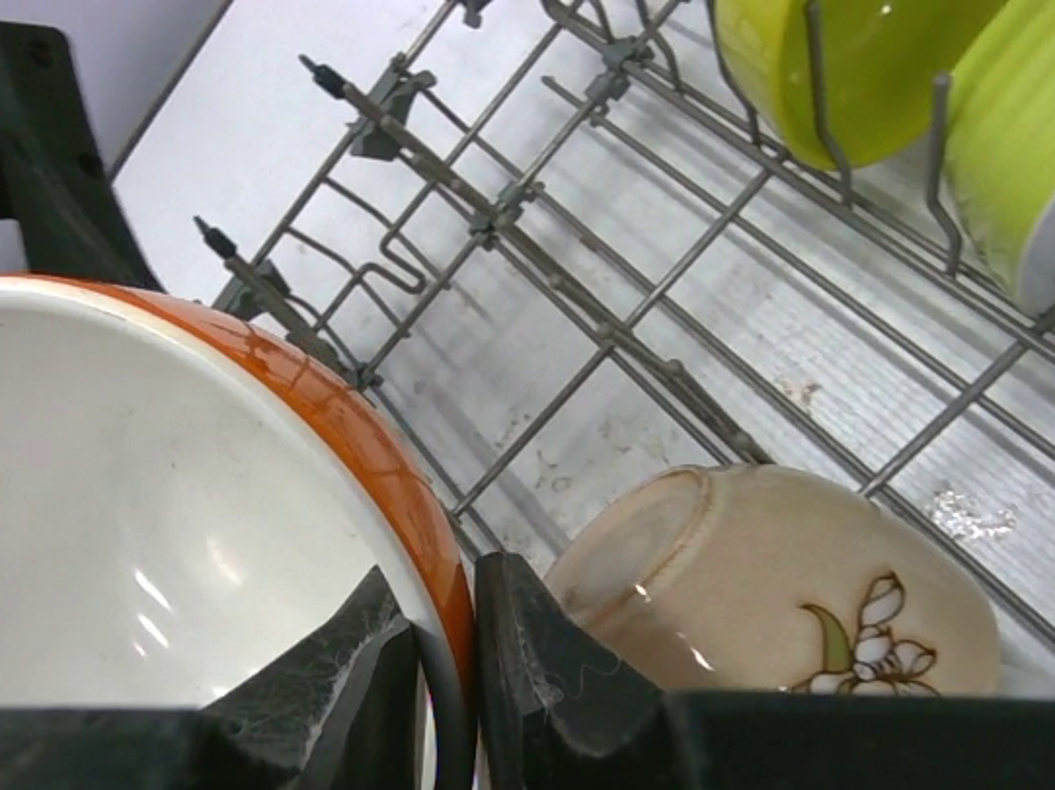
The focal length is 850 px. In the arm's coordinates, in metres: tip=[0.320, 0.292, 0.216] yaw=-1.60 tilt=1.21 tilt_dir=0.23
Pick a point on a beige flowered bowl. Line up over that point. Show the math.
Beige flowered bowl: pixel (786, 588)
Going straight down, the gripper lands at: (594, 599)
Error right in the picture ≈ 0.044 m
Error up in the picture ≈ -0.001 m
Picture right, in the arm's axes = (cos(yaw), sin(yaw)) = (cos(-1.60), sin(-1.60)) = (-0.029, -1.000)
Picture up, in the arm's axes = (-sin(yaw), cos(yaw)) = (1.000, -0.029)
Move = error right × picture right + error up × picture up = 0.044 × (-0.029, -1.000) + (-0.001) × (1.000, -0.029) = (-0.002, -0.044) m
Target = tip + move = (0.320, 0.292) + (-0.002, -0.044) = (0.318, 0.248) m
Length of the move = √((-0.002)² + (-0.044)²) = 0.044 m
Lined up before moving (within 0.02 m)? 0.044 ≥ 0.02, so no
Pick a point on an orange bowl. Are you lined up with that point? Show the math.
Orange bowl: pixel (94, 508)
Going straight down, the gripper lands at: (594, 599)
Error right in the picture ≈ -0.058 m
Error up in the picture ≈ 0.012 m
Picture right, in the arm's axes = (cos(yaw), sin(yaw)) = (cos(-1.60), sin(-1.60)) = (-0.029, -1.000)
Picture up, in the arm's axes = (-sin(yaw), cos(yaw)) = (1.000, -0.029)
Move = error right × picture right + error up × picture up = -0.058 × (-0.029, -1.000) + 0.012 × (1.000, -0.029) = (0.014, 0.058) m
Target = tip + move = (0.320, 0.292) + (0.014, 0.058) = (0.334, 0.350) m
Length of the move = √(0.014² + 0.058²) = 0.060 m
Lined up (within 0.02 m)? 0.060 ≥ 0.02, so no
